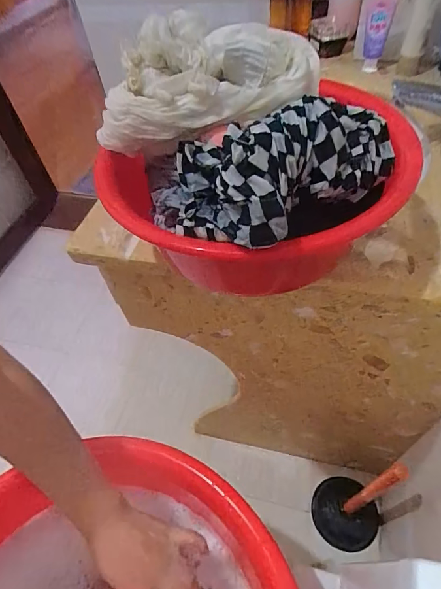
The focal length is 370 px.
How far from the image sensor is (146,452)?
1.772 ft

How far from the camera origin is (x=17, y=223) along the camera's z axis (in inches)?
70.17

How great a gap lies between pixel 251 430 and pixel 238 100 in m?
0.86

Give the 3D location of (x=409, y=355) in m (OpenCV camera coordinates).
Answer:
(0.269, 0.087, 0.524)

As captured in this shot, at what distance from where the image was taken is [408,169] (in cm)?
33.8

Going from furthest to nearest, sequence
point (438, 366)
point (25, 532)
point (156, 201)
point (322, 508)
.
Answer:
point (322, 508)
point (25, 532)
point (438, 366)
point (156, 201)

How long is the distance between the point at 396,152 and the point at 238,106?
0.16m

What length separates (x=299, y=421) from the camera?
83.7 centimetres

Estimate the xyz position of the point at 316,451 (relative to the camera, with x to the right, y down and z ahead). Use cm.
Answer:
(25.7, 41.9, 98.8)

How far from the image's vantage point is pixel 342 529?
912 mm

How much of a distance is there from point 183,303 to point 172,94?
0.30 m

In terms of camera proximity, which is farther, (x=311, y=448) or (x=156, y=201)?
(x=311, y=448)

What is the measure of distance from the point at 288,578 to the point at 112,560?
8.08 inches

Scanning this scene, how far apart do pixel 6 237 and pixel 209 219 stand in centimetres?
181.2

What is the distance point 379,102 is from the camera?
0.44m

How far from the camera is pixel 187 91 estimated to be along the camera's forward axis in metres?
0.33

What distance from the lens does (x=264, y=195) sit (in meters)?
0.26

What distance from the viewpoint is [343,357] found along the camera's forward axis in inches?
22.49

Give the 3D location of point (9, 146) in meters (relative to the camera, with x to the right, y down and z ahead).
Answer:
(-0.911, -0.641, 1.620)

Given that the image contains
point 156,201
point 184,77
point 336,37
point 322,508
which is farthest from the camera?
point 322,508

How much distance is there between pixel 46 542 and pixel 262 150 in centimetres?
64.3

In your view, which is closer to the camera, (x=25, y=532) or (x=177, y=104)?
(x=177, y=104)

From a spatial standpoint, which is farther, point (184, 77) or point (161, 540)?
point (161, 540)
